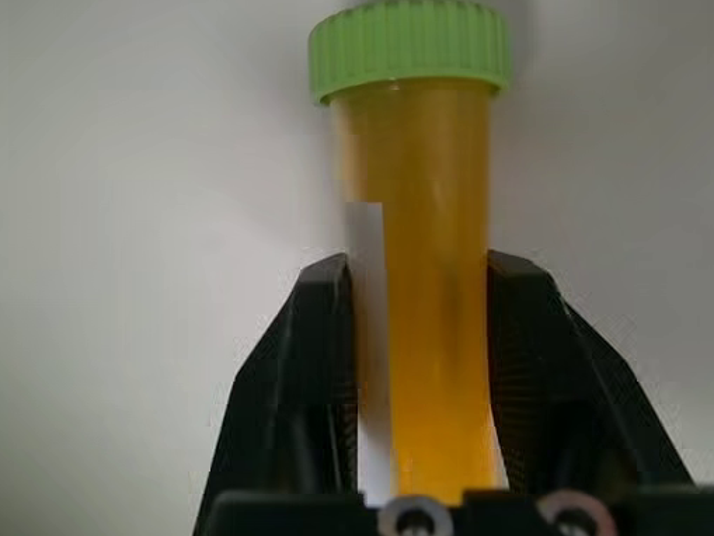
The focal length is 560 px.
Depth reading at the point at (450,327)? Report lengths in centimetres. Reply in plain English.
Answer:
As far as I can tell, the point at (450,327) is 8.9 cm from the camera.
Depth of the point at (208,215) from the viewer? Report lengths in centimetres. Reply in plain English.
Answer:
The camera sees the point at (208,215) at a depth of 11.7 cm.
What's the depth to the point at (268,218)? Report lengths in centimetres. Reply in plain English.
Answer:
The point at (268,218) sits 11.3 cm from the camera.
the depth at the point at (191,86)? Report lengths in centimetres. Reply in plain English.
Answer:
Relative to the camera, the point at (191,86) sits at a depth of 11.3 cm.
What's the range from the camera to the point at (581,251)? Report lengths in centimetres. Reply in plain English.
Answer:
In camera coordinates, the point at (581,251) has a depth of 10.2 cm.
